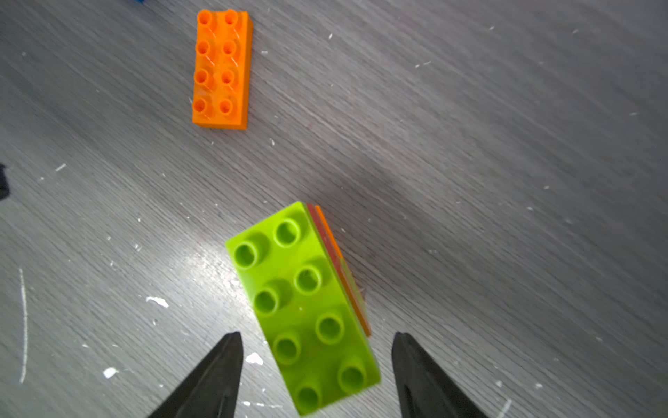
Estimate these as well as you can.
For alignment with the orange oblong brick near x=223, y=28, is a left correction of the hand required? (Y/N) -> Y.
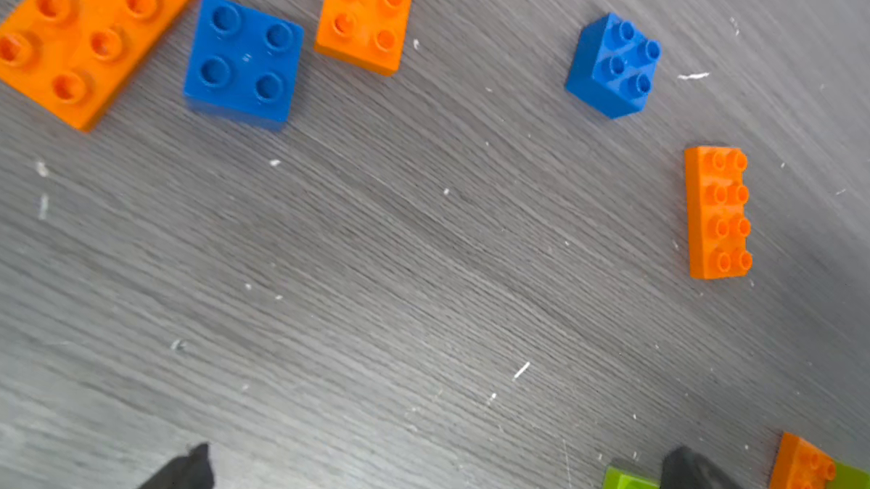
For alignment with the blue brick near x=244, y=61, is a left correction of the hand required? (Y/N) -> Y.
